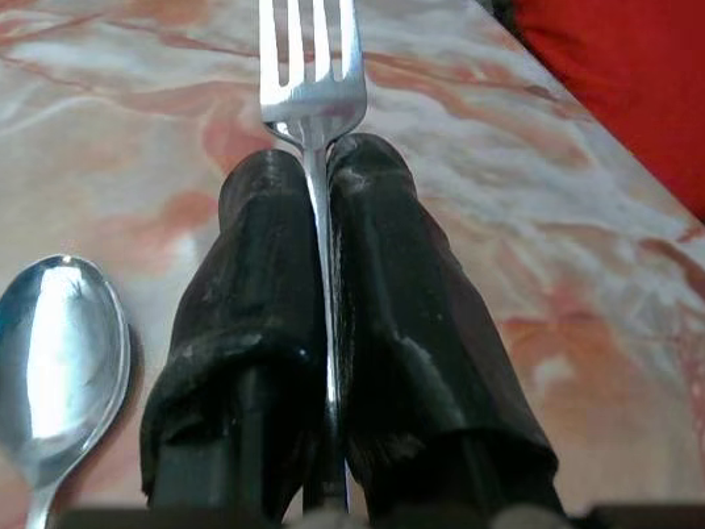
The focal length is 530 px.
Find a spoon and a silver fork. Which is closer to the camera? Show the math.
Spoon: pixel (53, 366), depth ≈ 14.1 cm
Silver fork: pixel (308, 113), depth ≈ 11.1 cm
Comparison: 11.1 < 14.1
Answer: silver fork
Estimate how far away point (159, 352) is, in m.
0.15
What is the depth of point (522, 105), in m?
0.24
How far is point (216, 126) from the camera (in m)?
0.22
